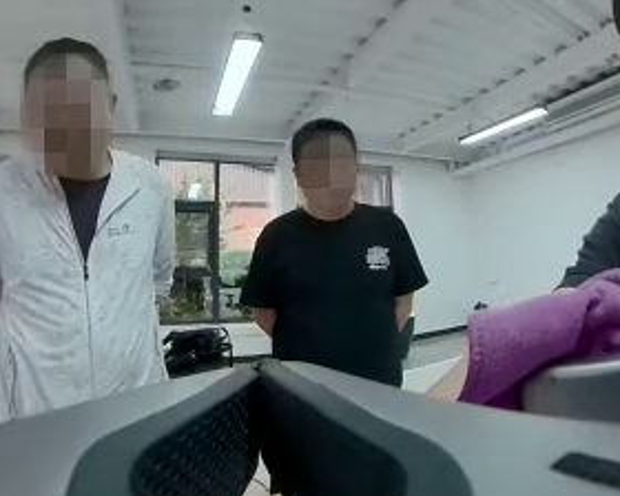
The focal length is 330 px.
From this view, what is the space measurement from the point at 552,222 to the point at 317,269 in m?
4.12

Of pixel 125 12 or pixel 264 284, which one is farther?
pixel 125 12

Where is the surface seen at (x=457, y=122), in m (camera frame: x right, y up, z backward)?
(1.681, 1.348, -3.505)

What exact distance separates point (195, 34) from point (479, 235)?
4.51 m

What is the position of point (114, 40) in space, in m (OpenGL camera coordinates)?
(-1.191, 1.285, -1.597)

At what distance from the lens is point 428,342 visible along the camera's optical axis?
434.1cm

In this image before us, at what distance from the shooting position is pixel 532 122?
3.52 metres

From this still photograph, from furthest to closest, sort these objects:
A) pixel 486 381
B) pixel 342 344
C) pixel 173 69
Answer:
pixel 173 69, pixel 342 344, pixel 486 381

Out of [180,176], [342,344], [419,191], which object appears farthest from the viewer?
[419,191]

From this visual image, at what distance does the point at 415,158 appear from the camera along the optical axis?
457.2 centimetres

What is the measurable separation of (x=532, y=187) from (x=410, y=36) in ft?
9.86

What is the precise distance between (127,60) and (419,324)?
4.56m

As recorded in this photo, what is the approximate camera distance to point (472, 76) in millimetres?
2784

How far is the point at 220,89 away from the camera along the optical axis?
2.20 meters

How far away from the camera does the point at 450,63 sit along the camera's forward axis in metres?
2.54

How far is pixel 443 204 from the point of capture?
15.469 feet

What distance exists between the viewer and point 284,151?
3.98 meters

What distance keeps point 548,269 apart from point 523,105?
2.00 meters

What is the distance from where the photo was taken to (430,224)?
182.81 inches

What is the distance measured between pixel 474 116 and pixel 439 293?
244.3cm

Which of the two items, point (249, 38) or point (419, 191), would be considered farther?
point (419, 191)

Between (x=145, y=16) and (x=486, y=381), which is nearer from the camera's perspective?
(x=486, y=381)

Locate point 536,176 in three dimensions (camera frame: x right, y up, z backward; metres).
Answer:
(2.872, 0.818, -3.850)
